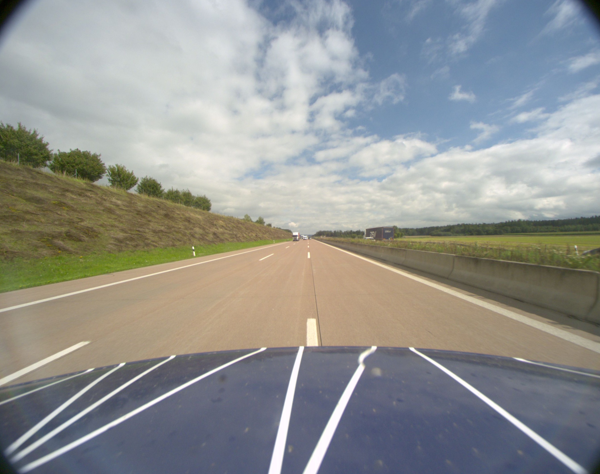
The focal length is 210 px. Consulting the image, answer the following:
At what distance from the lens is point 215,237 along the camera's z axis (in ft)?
128

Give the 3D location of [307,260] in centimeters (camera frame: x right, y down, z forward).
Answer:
(58, 167, 1505)

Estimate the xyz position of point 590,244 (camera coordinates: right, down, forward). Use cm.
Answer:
(6266, 171, 4535)

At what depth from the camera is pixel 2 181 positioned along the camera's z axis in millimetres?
17074

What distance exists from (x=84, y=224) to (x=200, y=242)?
13877mm

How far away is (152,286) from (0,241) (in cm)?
1161

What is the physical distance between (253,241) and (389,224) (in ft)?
113

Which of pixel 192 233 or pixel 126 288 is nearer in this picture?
pixel 126 288

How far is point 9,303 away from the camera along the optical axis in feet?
21.1

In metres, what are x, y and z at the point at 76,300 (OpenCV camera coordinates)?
(-6.65, 1.91, 6.45)

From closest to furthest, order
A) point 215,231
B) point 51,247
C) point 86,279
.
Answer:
point 86,279, point 51,247, point 215,231

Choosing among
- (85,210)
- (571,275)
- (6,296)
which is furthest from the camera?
(85,210)

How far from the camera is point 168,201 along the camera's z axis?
4289 cm

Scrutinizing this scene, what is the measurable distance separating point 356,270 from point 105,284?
1089 centimetres

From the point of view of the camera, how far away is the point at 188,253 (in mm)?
24993

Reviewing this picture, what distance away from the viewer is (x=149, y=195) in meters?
43.1

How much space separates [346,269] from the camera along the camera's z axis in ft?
35.0

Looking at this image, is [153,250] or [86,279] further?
[153,250]

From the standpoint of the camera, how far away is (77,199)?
21802 mm

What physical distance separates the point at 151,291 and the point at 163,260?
13.7 meters

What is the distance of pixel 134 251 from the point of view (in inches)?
748

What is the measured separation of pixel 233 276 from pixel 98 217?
1995cm

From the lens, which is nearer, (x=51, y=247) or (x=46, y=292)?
(x=46, y=292)
